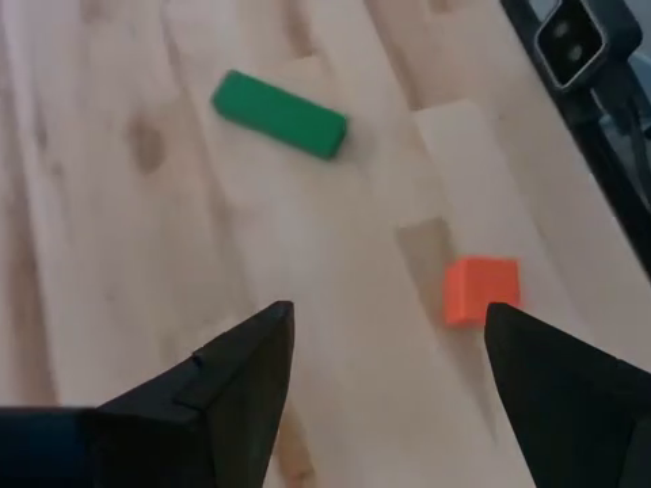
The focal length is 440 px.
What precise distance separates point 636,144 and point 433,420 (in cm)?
19.8

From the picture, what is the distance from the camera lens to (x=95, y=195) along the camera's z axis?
24.4 centimetres

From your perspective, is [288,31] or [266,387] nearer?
[266,387]

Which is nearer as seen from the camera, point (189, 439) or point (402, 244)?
point (189, 439)

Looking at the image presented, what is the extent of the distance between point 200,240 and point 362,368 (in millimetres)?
108

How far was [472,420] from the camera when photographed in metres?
0.21

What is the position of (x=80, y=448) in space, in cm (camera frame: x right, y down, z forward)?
(-1.9, 1.6, 3.6)

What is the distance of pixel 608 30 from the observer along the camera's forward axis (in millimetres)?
215

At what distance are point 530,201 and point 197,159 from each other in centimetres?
19.4

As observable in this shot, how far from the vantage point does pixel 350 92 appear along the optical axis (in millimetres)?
270

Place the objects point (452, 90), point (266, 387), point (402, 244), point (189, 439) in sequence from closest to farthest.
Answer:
point (189, 439) < point (266, 387) < point (402, 244) < point (452, 90)

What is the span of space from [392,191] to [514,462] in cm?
15.3

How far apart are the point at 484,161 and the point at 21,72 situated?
27.7 cm

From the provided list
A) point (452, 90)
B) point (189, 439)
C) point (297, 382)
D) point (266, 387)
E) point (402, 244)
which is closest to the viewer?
point (189, 439)

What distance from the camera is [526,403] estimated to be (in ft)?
0.28

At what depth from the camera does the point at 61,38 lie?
0.28 meters

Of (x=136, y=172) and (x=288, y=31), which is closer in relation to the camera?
(x=136, y=172)

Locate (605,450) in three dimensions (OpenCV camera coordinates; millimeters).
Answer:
(42, 31, 63)

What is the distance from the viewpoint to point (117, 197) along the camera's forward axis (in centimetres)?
24.4

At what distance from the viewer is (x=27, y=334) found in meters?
0.22

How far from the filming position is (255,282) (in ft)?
0.76

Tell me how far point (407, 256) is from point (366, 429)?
0.296 feet

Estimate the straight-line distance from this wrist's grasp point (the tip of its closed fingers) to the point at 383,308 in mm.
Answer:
121

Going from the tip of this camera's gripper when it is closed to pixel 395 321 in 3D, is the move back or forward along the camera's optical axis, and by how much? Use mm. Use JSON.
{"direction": "forward", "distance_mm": 118}

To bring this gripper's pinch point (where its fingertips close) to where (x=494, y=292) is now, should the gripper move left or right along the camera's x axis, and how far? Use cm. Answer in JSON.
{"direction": "right", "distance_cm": 6.4}

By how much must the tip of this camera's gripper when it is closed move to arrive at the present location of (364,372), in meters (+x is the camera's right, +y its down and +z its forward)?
(0.001, 0.044, 0.110)

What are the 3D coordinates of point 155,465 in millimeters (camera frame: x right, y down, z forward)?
(-17, 22, 44)
